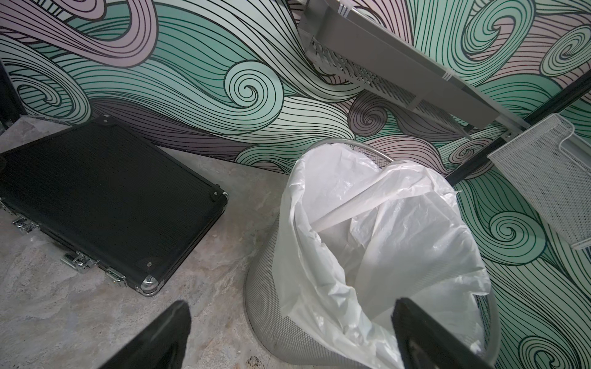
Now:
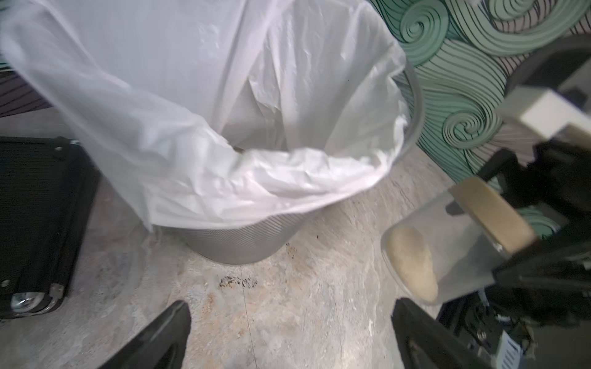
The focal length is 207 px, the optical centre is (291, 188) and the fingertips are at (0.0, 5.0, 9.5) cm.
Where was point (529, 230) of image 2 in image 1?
out of view
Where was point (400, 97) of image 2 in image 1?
[478, 319]
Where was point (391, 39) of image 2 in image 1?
[480, 264]
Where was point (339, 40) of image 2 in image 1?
[435, 236]
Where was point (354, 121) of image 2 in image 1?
[430, 307]
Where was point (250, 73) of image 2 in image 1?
[356, 216]
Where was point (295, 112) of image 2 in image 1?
[376, 258]
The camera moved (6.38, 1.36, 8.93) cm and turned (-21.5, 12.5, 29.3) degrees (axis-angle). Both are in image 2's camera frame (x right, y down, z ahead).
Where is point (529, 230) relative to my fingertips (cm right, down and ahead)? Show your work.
In image 1: out of view, so can't triangulate
Estimated depth ≈ 16.0 cm
Right of the camera ≈ 18.4 cm
Down from the camera ≈ 3.0 cm
From the fingertips = (right, down, depth) − fingertips = (18.4, 3.0, 16.0) − (0.0, 5.0, 9.5) = (18.4, -2.0, 6.5) cm
Between the fingers? no
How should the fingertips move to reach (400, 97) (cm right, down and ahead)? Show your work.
In image 1: (478, 319)
Lens distortion: small, but non-square pixels can throw off triangulation
Estimated depth ≈ 18.1 cm
Right of the camera ≈ 9.5 cm
Down from the camera ≈ -7.4 cm
From the fingertips = (right, down, depth) − fingertips = (9.5, -7.4, 18.1) − (0.0, 5.0, 9.5) = (9.5, -12.4, 8.6) cm
Between the fingers? no
